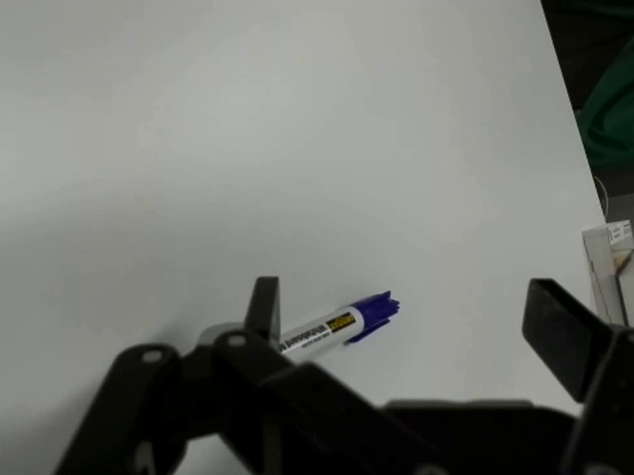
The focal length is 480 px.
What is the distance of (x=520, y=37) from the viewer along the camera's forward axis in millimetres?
609

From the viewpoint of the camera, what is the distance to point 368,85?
30.6cm

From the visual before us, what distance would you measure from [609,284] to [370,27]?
57.2 centimetres

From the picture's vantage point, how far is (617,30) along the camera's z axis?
2.171m

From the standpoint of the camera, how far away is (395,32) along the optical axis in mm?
345

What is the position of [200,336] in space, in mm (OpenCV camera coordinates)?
(-44, 37, 183)

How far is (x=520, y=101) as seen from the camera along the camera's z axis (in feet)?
1.838

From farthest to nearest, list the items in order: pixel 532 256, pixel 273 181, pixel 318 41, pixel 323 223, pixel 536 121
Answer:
pixel 536 121
pixel 532 256
pixel 318 41
pixel 323 223
pixel 273 181

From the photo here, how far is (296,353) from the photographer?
216 millimetres

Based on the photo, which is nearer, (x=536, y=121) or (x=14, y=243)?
(x=14, y=243)

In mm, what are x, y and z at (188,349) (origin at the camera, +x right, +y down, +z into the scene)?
(-47, 41, 178)

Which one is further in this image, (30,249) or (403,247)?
(403,247)

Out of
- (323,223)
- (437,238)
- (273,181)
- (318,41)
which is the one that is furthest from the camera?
(437,238)

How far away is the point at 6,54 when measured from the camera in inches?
5.79

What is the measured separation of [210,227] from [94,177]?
0.048 m

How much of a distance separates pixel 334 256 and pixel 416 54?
19.8 centimetres

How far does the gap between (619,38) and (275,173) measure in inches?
100.49

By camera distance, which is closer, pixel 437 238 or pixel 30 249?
pixel 30 249

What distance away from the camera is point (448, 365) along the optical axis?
0.325 metres

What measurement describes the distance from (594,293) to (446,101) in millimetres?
456

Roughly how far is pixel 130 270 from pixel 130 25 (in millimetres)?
92

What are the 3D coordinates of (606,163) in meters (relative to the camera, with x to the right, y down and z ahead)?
(1.220, -0.310, 2.050)

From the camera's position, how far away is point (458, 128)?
40.5cm
